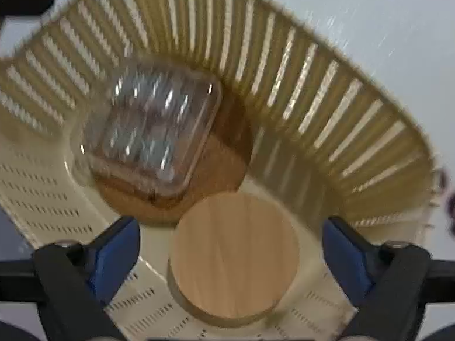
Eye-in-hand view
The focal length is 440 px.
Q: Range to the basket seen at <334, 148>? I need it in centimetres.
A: The camera is 22.8 centimetres from the basket seen at <334, 148>.
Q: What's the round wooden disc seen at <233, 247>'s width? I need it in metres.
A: My estimate is 0.067 metres.
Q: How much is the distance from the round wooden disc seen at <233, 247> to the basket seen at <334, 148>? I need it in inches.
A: It's about 3.0 inches.
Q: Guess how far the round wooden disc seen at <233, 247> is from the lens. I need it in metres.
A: About 0.221 metres from the camera.
